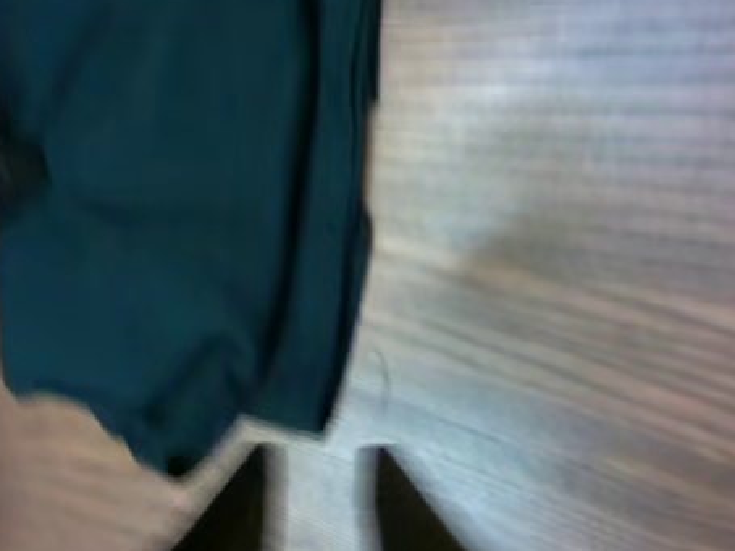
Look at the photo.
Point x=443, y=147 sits 20.7 centimetres from the camera.
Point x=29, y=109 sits 25.4 centimetres from the camera.
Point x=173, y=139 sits 23.2 centimetres from the camera.
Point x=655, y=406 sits 20.5 centimetres from the camera.
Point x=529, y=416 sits 21.9 centimetres from the camera.
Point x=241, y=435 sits 25.8 centimetres from the camera.
